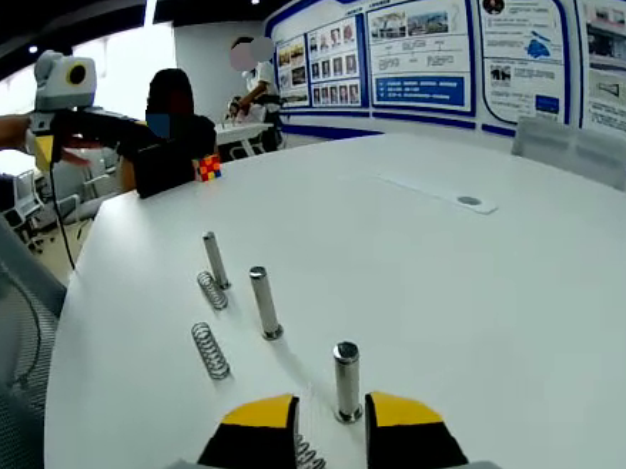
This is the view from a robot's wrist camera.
distance pixel [314, 228] and pixel [178, 54]
In cm, please. 476.5 cm
Which would the camera see as farther away: pixel [177, 103] or pixel [221, 73]? pixel [221, 73]
Distance of pixel [287, 392] from the lens? In cm, please. 16.9 cm
